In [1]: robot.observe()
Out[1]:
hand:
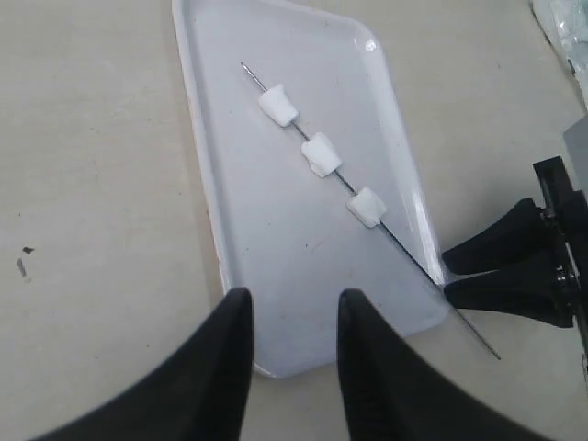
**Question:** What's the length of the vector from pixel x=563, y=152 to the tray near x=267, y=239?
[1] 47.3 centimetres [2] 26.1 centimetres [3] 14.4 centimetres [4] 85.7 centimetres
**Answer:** [1]

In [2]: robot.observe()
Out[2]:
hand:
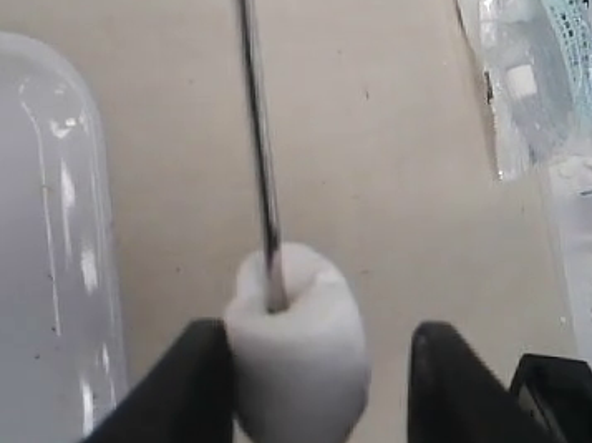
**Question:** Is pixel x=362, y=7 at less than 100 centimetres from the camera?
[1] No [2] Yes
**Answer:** [2]

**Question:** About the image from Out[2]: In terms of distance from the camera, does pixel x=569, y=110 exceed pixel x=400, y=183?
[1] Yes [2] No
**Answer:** [1]

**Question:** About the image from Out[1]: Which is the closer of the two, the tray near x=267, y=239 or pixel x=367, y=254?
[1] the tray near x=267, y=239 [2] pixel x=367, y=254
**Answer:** [1]

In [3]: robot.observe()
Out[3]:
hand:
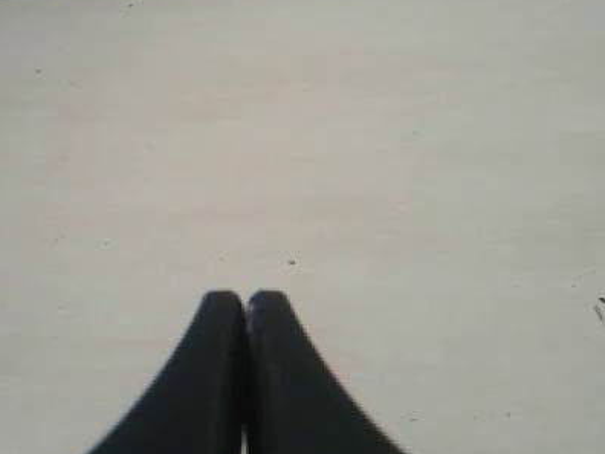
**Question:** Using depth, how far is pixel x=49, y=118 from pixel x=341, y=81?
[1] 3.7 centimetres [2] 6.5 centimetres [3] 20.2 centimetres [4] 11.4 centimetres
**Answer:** [3]

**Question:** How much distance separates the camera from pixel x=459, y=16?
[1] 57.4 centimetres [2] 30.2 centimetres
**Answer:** [1]

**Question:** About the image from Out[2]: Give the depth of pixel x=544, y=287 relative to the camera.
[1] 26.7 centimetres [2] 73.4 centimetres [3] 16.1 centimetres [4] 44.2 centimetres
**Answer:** [2]

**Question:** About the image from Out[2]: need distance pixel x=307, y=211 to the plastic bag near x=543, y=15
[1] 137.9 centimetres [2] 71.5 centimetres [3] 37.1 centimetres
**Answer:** [3]

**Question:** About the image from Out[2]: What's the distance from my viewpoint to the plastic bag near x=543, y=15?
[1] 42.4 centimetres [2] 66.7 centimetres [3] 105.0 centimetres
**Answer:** [2]

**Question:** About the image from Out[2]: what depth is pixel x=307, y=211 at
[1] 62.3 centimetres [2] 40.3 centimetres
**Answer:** [2]

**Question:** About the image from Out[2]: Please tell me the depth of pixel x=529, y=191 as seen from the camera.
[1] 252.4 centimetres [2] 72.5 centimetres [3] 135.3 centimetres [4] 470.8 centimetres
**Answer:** [2]

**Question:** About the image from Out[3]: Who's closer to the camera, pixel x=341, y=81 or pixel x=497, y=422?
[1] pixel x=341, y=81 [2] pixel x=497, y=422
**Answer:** [2]

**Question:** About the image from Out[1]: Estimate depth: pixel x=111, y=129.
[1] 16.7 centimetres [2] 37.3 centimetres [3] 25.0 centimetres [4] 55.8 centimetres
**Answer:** [3]

